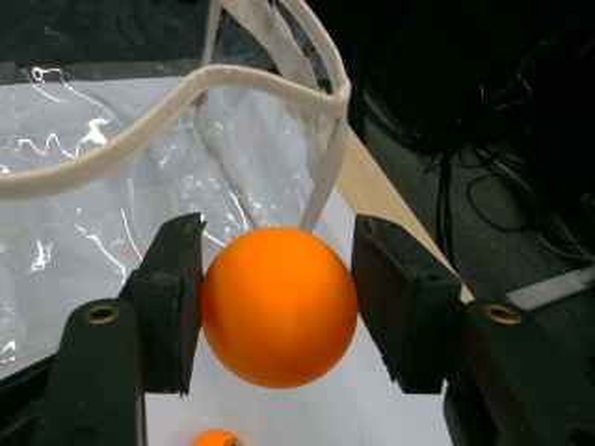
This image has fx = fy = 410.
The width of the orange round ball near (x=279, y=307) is 35 millimetres.
